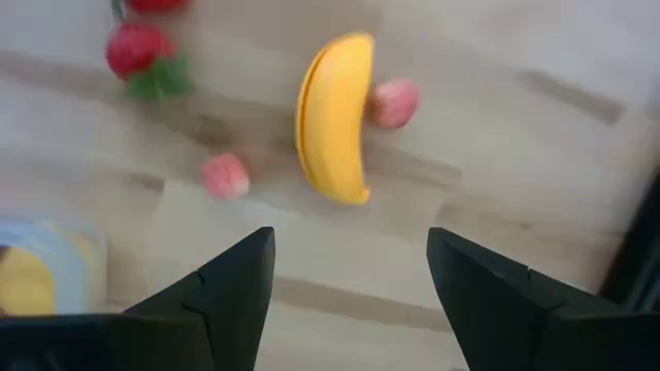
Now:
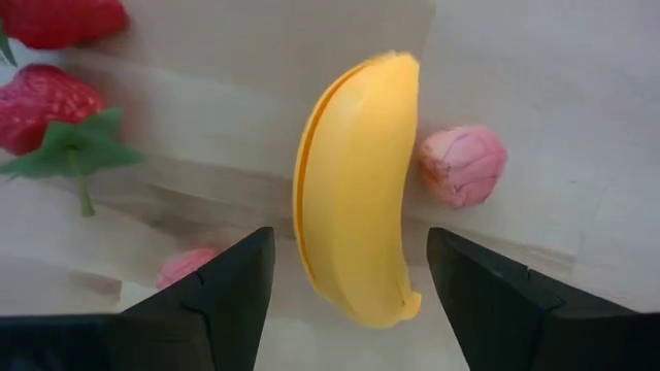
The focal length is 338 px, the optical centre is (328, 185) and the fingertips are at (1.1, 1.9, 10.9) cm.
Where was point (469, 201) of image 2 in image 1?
[397, 124]
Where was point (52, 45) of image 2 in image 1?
[144, 11]
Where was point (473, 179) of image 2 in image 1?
[400, 111]
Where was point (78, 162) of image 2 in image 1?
[159, 88]
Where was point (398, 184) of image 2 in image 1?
[358, 119]
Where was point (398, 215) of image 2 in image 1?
[358, 141]
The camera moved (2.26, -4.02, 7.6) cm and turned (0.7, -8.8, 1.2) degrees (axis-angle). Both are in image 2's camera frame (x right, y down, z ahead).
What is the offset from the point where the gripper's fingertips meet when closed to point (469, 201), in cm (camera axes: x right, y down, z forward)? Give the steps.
Match in image 1: (397, 124)
Lens distortion: small
Corrected for the turn = (397, 124) rotated by (-0.7, 8.8, -1.2) degrees = (452, 124)
Parallax in y = 124 − 201 = -77 px
Pixels from centre = 124 − 185 = -61 px
Depth = (focal length × move down − pixels from centre × move ahead) / parallax = (338 × (-4.02) − (-61) × 7.6) / (-77) = (-1358.76 − (-463.6)) / (-77) = -895.16 / (-77) = 11.6 cm
Right of the camera = (x − centre x) × depth / focal length = (469 − 328) × 11.6 / 338 = 4.8 cm
Down from the camera = (y − centre y) × depth / focal length = (201 − 185) × 11.6 / 338 = 0.5 cm
Offset = (right, down, depth) − fingertips = (4.8, 0.5, 11.6) − (1.1, 1.9, 10.9) = (3.7, -1.4, 0.7) cm
Would closing now pinch that exact spot? maybe
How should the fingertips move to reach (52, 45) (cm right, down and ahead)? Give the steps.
Match in image 1: (144, 11)
Lens distortion: small
Corrected for the turn = (144, 11) rotated by (-0.7, 8.8, -1.2) degrees = (204, 31)
Parallax in x = 204 − 52 = 152 px
Pixels from centre = 204 − 328 = -124 px
Depth = (focal length × move right − pixels from centre × move ahead) / parallax = (338 × 2.26 − (-124) × 7.6) / 152 = (763.88 − (-942.4)) / 152 = 1706.28 / 152 = 11.2 cm
Right of the camera ≈ -9.3 cm
Down from the camera ≈ -4.7 cm
Offset = (right, down, depth) − fingertips = (-9.3, -4.7, 11.2) − (1.1, 1.9, 10.9) = (-10.4, -6.6, 0.3) cm
Would closing now pinch that exact spot? no
